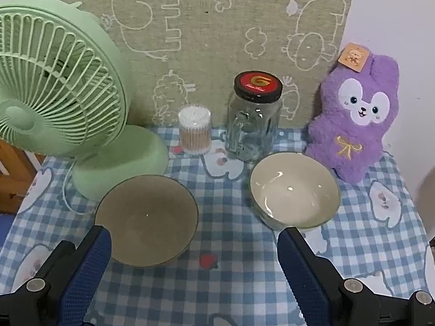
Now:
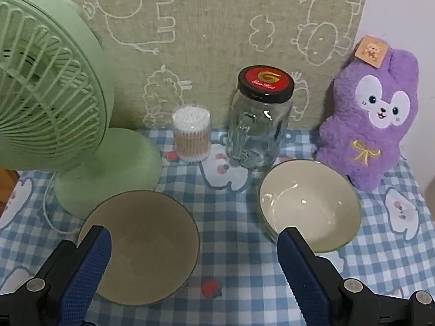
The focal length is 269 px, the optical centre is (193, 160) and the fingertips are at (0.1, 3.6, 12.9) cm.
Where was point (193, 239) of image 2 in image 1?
[192, 216]
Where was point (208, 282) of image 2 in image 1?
[206, 256]
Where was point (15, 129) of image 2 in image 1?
[52, 119]
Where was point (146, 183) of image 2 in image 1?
[155, 170]
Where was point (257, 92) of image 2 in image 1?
[249, 94]
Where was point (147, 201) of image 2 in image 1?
[155, 184]
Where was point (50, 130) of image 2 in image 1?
[81, 120]
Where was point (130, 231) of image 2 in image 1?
[138, 210]
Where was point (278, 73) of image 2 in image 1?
[268, 77]
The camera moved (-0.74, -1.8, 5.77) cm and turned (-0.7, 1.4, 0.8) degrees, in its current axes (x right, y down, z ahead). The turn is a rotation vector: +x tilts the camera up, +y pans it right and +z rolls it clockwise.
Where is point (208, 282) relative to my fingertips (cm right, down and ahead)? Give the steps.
In image 1: (206, 256)
Lens distortion: too large to triangulate
Depth by eye: about 28.8 cm
Right of the camera: about 1.7 cm
Down from the camera: about 14.1 cm
From the fingertips = (right, down, depth) - fingertips = (1.7, 14.1, 28.8) - (0.1, 3.6, 12.9) = (1.6, 10.5, 15.9) cm
Between the fingers? no
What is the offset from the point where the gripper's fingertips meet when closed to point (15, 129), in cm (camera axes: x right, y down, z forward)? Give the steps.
In image 1: (52, 119)
Lens distortion: too large to triangulate
Depth by eye: about 17.0 cm
Right of the camera: about -13.5 cm
Down from the camera: about -2.3 cm
From the fingertips = (right, down, depth) - fingertips = (-13.5, -2.3, 17.0) - (0.1, 3.6, 12.9) = (-13.6, -5.9, 4.1) cm
Between the fingers? no
